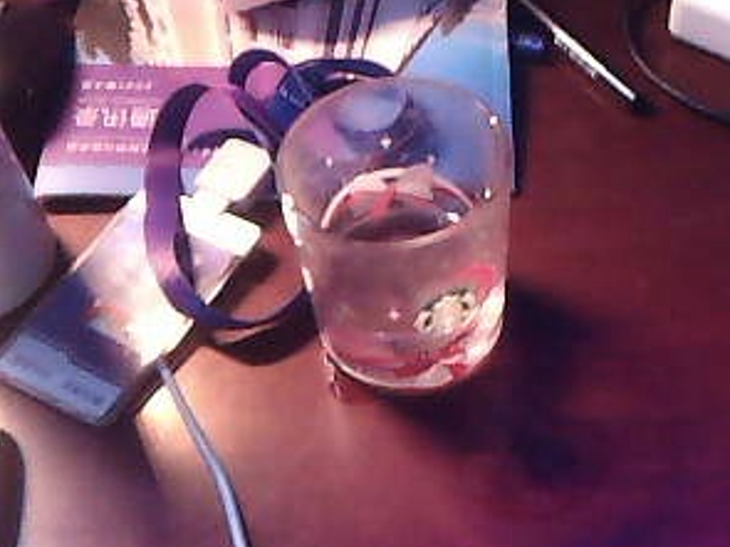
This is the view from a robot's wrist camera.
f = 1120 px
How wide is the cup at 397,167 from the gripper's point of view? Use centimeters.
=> 7.2
